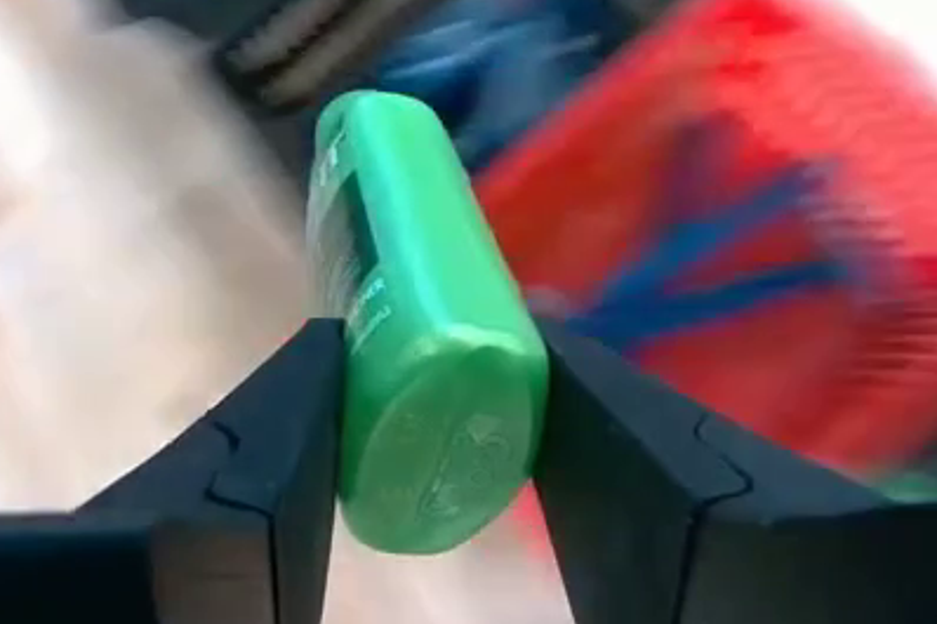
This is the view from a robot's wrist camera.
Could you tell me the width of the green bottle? My estimate is 21 millimeters.
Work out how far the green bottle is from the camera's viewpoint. Approximately 84 millimeters.
